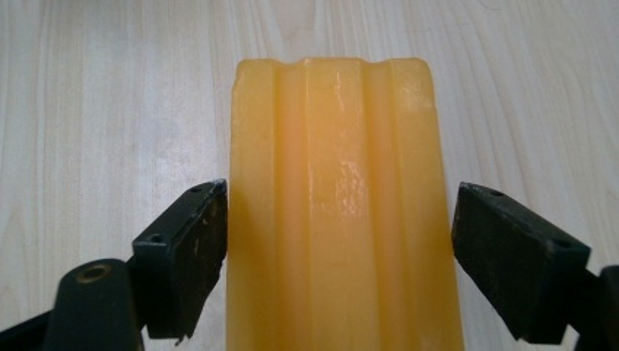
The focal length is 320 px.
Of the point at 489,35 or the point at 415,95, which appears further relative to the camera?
the point at 489,35

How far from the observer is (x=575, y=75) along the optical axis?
20.9 centimetres

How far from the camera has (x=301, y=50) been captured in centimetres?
21.1

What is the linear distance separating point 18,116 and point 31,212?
2.50 inches

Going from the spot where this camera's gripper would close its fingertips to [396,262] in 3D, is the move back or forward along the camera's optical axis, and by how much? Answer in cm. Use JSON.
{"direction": "back", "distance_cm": 1.8}

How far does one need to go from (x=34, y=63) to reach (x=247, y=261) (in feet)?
0.74

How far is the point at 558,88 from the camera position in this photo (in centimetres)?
20.7

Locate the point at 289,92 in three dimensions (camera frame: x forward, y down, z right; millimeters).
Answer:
(112, -29, -7)

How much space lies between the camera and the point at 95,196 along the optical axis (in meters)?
0.19

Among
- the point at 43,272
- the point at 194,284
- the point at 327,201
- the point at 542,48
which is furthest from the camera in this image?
the point at 542,48

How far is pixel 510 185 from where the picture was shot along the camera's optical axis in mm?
193

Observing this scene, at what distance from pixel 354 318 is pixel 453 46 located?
19.4 centimetres

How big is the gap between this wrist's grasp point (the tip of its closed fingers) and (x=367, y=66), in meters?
0.05

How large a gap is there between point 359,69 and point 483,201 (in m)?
0.06

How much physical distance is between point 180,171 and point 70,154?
0.228 feet

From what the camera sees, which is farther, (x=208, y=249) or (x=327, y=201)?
(x=327, y=201)

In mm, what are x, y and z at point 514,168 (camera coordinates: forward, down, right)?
(195, -4, 127)

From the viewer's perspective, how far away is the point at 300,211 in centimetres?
9.4

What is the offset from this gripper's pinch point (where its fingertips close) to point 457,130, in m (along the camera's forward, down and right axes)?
(0.087, -0.034, 0.085)

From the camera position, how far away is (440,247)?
0.276 feet

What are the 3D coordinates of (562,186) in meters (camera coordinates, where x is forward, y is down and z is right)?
(0.193, 0.007, 0.156)

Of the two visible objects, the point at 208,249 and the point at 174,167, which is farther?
the point at 174,167

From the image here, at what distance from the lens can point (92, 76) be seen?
205 millimetres

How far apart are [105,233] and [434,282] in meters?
0.18

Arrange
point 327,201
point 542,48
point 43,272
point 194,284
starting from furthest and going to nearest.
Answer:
1. point 542,48
2. point 43,272
3. point 327,201
4. point 194,284

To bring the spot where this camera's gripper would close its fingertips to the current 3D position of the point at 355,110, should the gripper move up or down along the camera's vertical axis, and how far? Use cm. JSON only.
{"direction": "up", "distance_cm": 2.9}

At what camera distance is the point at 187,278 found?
0.07 meters
